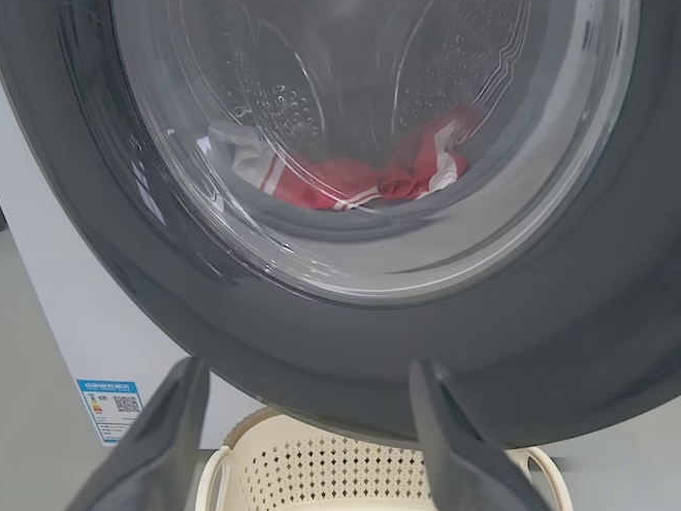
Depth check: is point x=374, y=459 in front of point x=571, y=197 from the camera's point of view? No.
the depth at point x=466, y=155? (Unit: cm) Approx. 41.4 cm.
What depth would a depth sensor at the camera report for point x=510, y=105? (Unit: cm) Approx. 39.6 cm.
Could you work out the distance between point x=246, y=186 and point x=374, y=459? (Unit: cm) Approx. 28.5 cm.
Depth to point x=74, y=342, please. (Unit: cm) Approx. 45.5 cm.
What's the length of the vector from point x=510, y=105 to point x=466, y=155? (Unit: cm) Approx. 4.6 cm.
